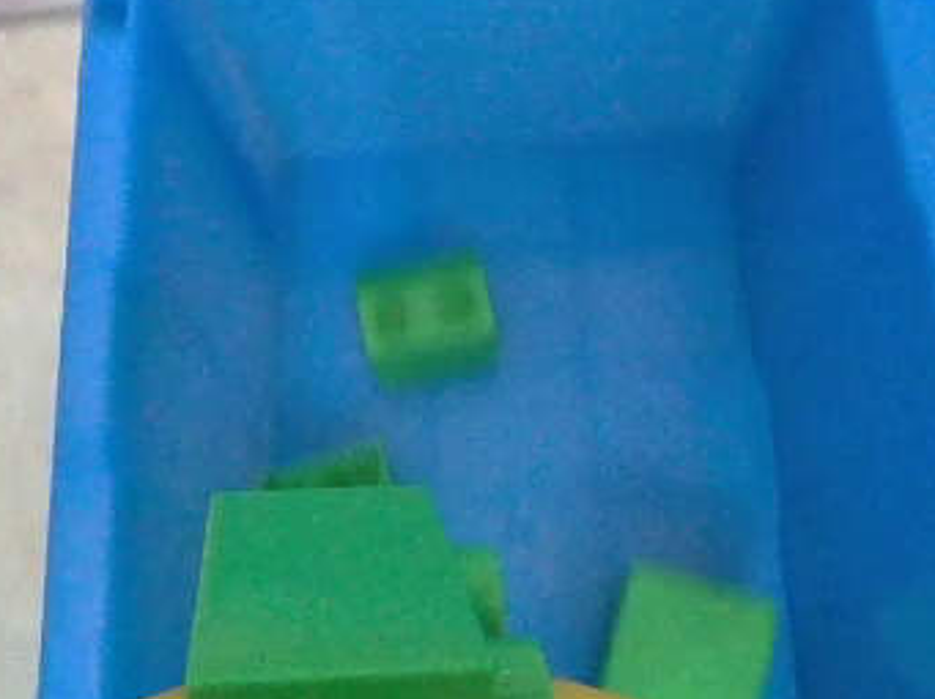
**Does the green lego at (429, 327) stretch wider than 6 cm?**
No

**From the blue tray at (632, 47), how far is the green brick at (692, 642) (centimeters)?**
I get 13.6 cm.

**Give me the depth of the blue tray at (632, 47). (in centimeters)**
About 25.4 cm from the camera.

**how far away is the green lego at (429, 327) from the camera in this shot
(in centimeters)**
It's about 26.1 cm away.

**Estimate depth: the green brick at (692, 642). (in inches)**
Roughly 9.0 in from the viewpoint.

